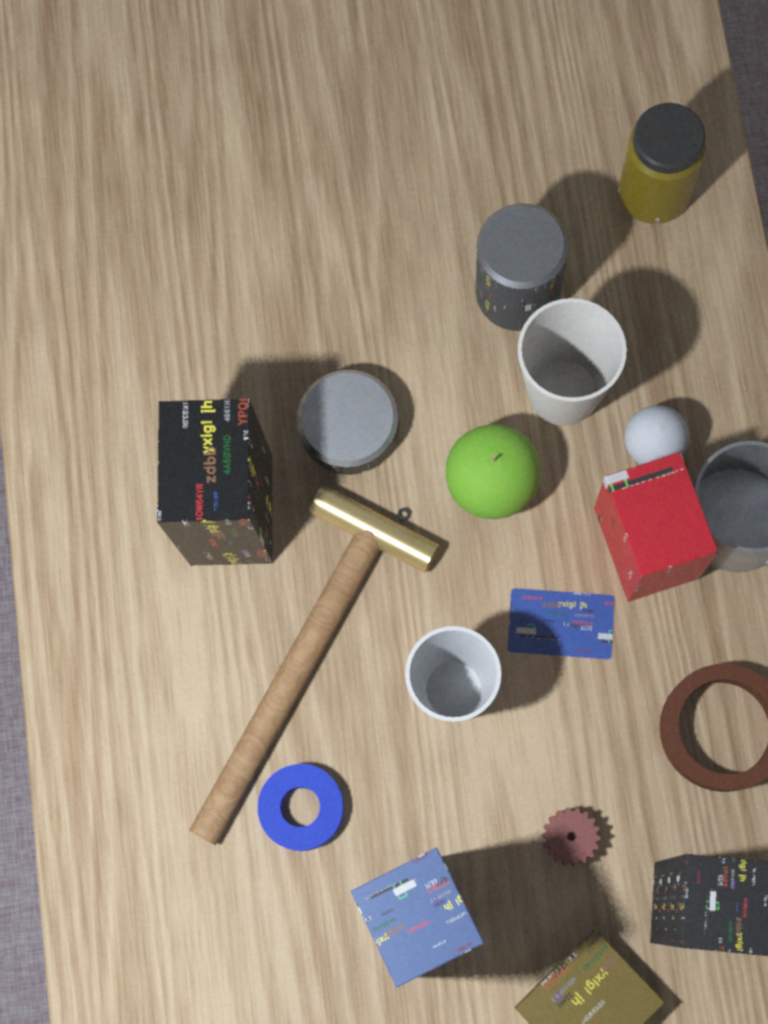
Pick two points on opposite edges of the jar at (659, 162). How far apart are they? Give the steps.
Physical size ~ 6.2 cm
Endpoints: (626, 152), (697, 174)
Size in pixels = sqrt((697 - 626)**2 + (174 - 152)**2) = 74 px
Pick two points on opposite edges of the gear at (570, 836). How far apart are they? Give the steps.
Physical size ~ 4.5 cm
Endpoints: (550, 816), (591, 857)
Size in pixels = sqrt((591 - 550)**2 + (857 - 816)**2) = 58 px
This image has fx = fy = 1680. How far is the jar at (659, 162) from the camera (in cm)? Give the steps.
Depth = focal length * physical size / size in pixels = 1680 * 6.2 / 74 = 140.8 cm
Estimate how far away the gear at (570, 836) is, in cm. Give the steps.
Depth = focal length * physical size / size in pixels = 1680 * 4.5 / 58 = 130.3 cm
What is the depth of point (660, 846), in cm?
135.2
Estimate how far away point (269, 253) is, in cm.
148.4
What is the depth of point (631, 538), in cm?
129.9
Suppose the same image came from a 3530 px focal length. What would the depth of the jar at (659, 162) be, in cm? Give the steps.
Depth = focal length * physical size / size in pixels = 3530 * 6.2 / 74 = 295.8 cm
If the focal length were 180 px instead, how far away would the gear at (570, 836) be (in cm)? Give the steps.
Depth = focal length * physical size / size in pixels = 180 * 4.5 / 58 = 14.0 cm
